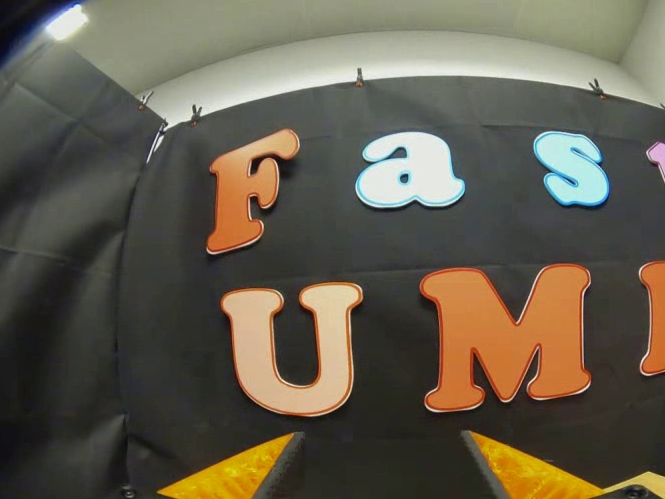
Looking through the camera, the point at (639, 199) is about 52.2 centimetres away.
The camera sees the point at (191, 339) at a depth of 69.9 centimetres.
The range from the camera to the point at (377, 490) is 50.9 centimetres.
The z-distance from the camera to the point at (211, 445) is 61.4 centimetres.
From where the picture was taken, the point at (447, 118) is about 71.0 centimetres away.
